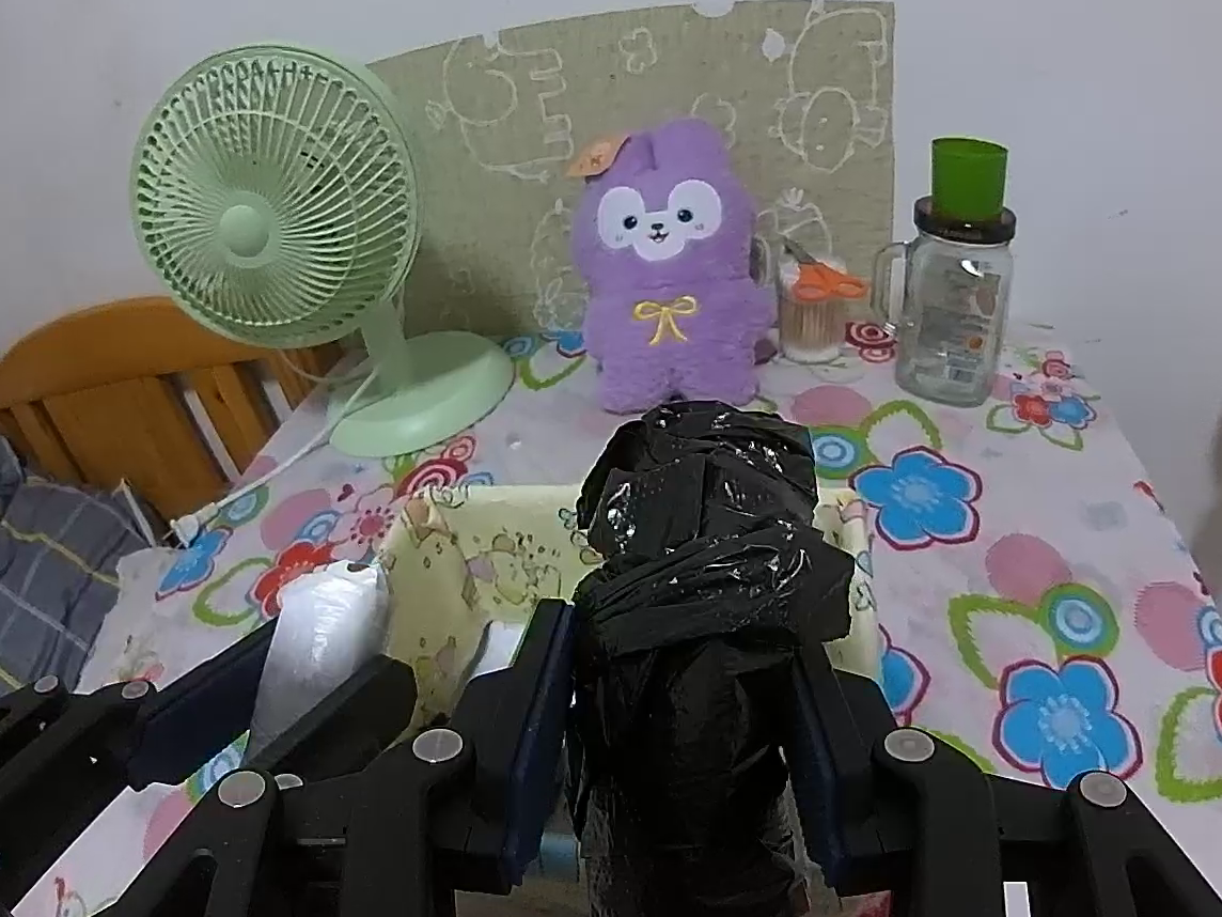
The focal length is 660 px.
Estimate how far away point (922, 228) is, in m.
0.395
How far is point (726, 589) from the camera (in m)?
0.103
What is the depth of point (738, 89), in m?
0.461
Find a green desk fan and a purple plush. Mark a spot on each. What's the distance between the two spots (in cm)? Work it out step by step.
Green desk fan: pixel (275, 164), depth ≈ 30.4 cm
Purple plush: pixel (677, 312), depth ≈ 44.7 cm
Offset in the image plane ≈ 24.4 cm
Depth offset = 44.7 − 30.4 = 14.3 cm
Distance = √(offset in the image plane² + depth offset²) = √(24.4² + 14.3²) = 28.3 cm
